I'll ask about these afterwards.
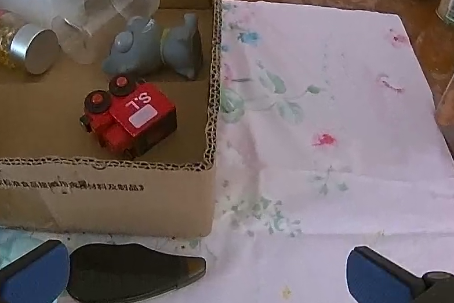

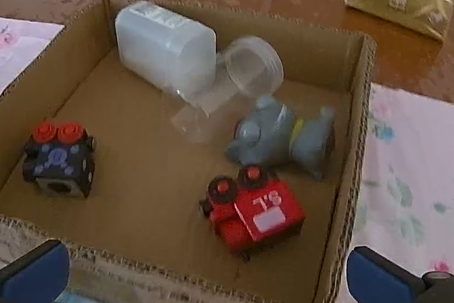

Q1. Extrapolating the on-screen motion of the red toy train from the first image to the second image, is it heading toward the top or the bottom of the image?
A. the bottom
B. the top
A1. A

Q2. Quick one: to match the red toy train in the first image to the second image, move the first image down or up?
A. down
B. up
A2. A

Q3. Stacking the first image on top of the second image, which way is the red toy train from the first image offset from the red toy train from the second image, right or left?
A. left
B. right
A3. A

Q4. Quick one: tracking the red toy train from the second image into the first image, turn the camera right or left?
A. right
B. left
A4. B

